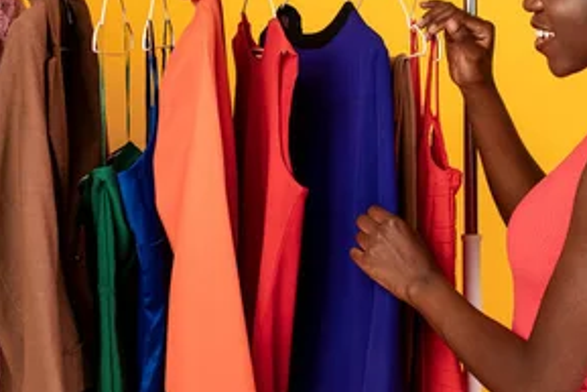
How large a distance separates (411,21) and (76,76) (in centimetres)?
57

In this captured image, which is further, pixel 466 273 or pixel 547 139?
pixel 547 139

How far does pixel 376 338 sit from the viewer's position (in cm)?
221

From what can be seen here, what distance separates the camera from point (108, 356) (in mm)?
2206

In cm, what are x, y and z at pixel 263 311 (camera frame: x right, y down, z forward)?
(-5, 18, 219)

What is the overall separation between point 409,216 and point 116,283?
491mm

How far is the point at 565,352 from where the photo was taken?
1.93 metres

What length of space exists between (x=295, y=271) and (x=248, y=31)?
0.43 metres

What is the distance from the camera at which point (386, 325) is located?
221 centimetres

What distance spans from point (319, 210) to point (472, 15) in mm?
449

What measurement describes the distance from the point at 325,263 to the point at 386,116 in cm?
28

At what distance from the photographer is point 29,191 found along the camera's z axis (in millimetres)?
2131

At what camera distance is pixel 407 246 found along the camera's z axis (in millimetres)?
2159

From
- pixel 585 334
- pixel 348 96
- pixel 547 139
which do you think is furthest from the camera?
pixel 547 139

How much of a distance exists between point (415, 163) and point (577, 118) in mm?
1521

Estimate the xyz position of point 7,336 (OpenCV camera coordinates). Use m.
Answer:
(-0.44, 0.21, 2.16)

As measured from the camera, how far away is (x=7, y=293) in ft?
7.08

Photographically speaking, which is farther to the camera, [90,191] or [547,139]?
[547,139]

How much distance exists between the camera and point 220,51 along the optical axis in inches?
85.7

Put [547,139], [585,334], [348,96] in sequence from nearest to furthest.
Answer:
[585,334], [348,96], [547,139]

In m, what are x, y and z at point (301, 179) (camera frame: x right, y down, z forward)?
(0.01, -0.03, 2.37)

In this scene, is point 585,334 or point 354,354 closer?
point 585,334

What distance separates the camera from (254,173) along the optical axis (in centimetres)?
232
